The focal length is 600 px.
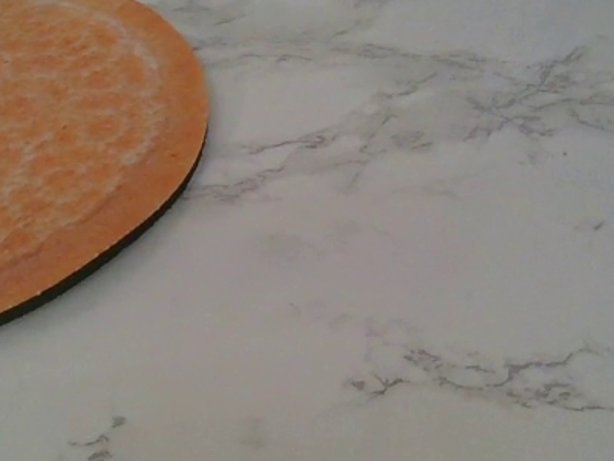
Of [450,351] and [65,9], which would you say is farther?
[65,9]

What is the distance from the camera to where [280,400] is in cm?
16.3

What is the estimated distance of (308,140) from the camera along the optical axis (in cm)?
23.8

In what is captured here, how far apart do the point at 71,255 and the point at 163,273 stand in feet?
0.095

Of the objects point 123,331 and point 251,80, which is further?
point 251,80

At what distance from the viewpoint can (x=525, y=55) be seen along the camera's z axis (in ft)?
0.951

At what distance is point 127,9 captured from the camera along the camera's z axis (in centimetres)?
28.0

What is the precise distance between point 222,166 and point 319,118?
4.8cm

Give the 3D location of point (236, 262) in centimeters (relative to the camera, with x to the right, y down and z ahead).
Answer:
(-2.3, 1.1, 19.5)

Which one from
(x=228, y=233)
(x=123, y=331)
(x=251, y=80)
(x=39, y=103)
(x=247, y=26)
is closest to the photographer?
(x=123, y=331)

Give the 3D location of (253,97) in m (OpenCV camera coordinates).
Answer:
(-0.023, -0.055, 0.254)

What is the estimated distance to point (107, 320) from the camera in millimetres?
176

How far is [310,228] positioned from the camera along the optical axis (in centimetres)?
20.7

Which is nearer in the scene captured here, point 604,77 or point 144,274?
point 144,274

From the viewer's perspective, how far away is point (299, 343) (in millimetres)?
176

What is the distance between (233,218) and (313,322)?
4.9cm

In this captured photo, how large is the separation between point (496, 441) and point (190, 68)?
7.25 inches

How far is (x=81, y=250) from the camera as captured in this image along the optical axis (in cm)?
18.3

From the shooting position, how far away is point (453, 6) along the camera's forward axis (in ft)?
1.035

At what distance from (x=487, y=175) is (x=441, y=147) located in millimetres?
21

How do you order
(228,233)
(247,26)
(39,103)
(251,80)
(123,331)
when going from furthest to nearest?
1. (247,26)
2. (251,80)
3. (39,103)
4. (228,233)
5. (123,331)

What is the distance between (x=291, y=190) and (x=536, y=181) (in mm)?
92

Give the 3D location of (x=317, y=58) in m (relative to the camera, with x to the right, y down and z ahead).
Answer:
(0.004, -0.076, 0.276)
